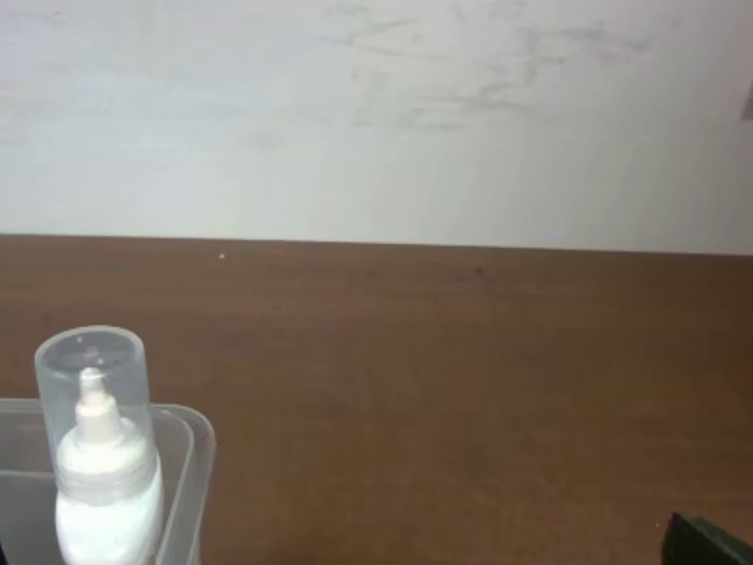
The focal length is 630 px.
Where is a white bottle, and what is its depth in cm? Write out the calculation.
Pixel: (111, 498)
Endpoints: (57, 523), (161, 523)
Size in pixels = 161 − 57 = 104 px
Actual size ≈ 3.0 cm
Distance = focal length × actual size / size in pixels = 630 × 3.0 / 104 = 18.2 cm
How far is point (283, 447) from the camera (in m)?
0.364
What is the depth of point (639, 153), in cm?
56.9
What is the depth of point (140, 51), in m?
0.552
